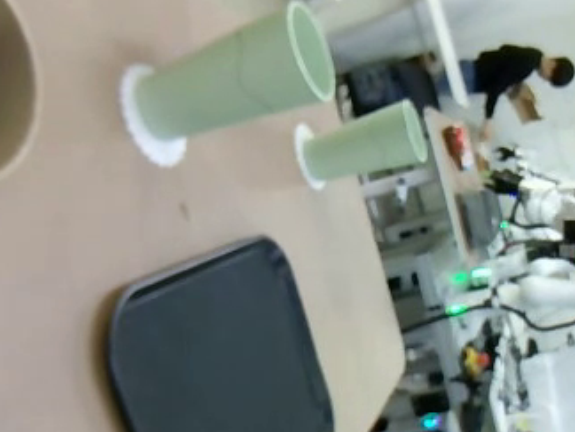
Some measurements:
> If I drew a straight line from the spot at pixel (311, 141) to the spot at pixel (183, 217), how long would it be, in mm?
Looks like 390 mm.
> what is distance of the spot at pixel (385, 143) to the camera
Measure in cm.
88.1 cm or so.
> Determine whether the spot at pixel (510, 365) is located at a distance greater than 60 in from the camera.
yes
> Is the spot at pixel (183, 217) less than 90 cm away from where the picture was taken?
yes
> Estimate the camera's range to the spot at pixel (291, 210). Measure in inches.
32.7 in or so.
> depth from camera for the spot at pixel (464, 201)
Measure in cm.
230.8 cm.
